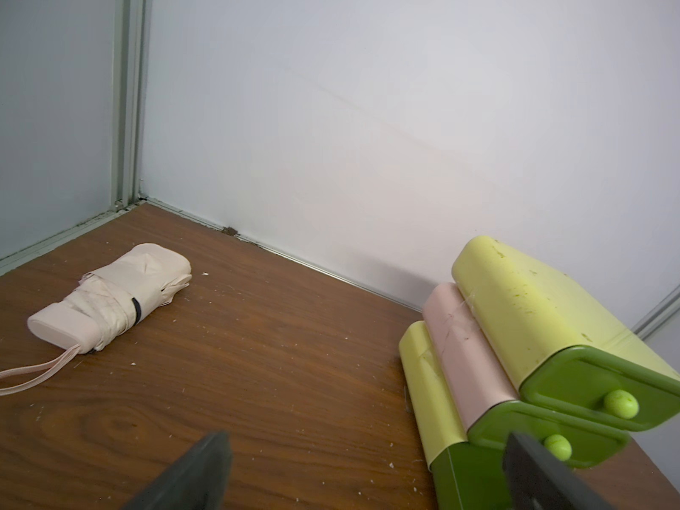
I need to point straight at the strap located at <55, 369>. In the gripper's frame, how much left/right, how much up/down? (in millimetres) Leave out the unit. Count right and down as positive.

[-258, 85]

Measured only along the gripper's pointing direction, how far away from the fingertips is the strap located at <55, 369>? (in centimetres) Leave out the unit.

12.1

